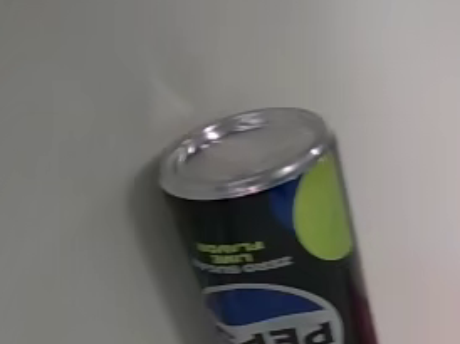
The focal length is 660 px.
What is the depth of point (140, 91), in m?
0.190
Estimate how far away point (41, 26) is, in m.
0.163
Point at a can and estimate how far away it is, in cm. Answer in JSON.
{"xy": [274, 277], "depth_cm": 18.4}
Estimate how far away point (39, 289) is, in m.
0.176
